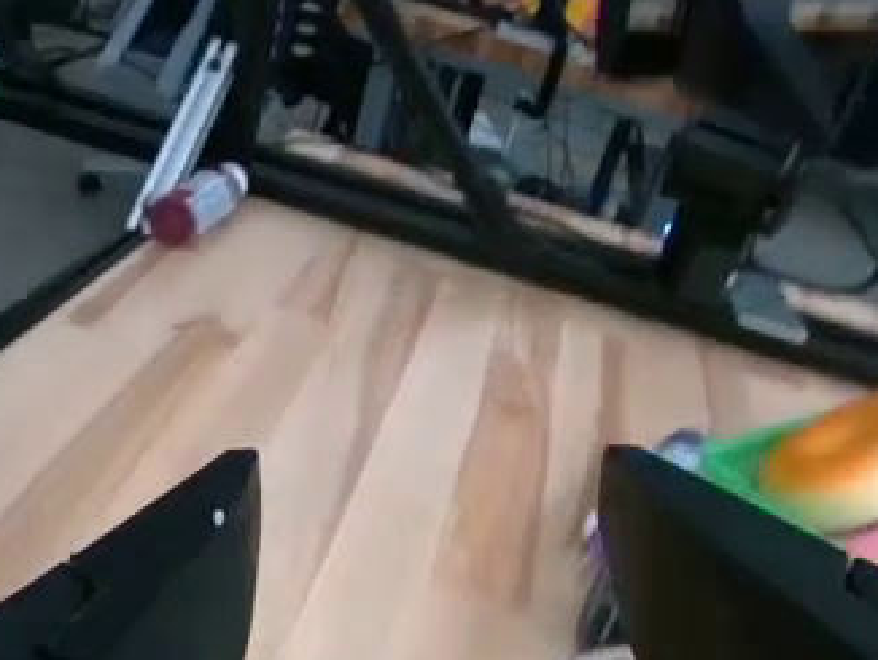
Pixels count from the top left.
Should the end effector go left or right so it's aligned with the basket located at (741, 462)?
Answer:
right
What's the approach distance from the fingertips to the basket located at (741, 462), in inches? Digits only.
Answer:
10.2
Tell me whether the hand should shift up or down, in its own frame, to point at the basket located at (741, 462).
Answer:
down
